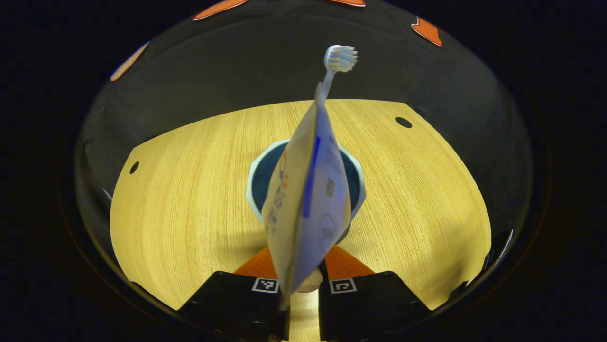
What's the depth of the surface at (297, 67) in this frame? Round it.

Approx. 26 cm.

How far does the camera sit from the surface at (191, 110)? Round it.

Approx. 29 cm.

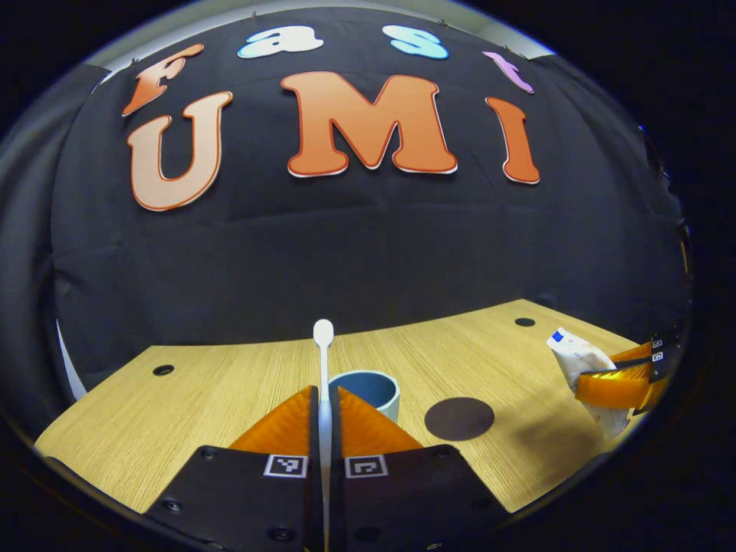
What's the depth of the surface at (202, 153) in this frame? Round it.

Approx. 39 cm.

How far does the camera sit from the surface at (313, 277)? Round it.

Approx. 53 cm.

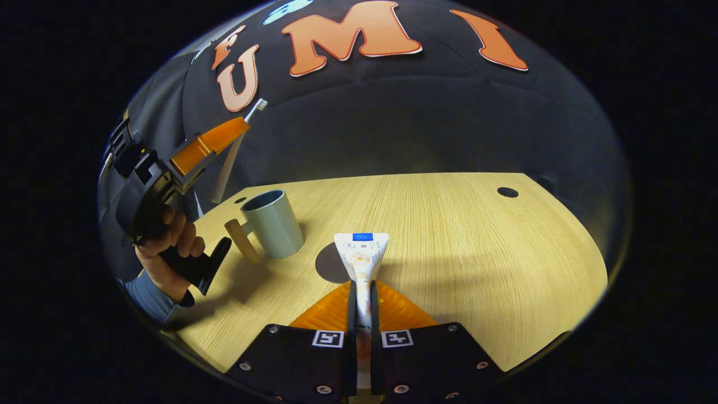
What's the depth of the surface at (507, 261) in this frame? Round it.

Approx. 16 cm.

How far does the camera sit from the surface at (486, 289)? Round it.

Approx. 14 cm.

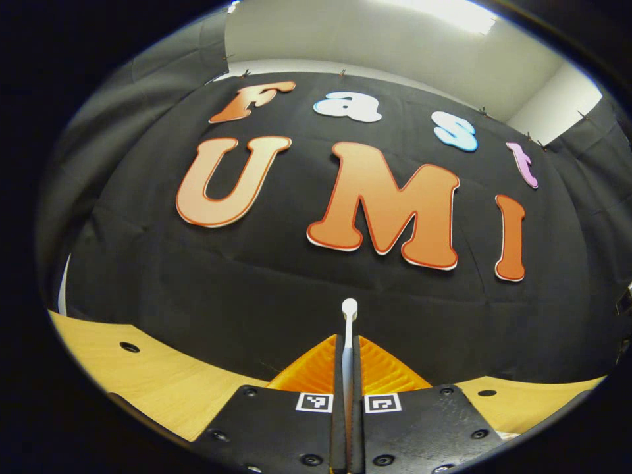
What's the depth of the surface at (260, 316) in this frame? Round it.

Approx. 43 cm.

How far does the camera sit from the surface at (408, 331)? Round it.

Approx. 42 cm.

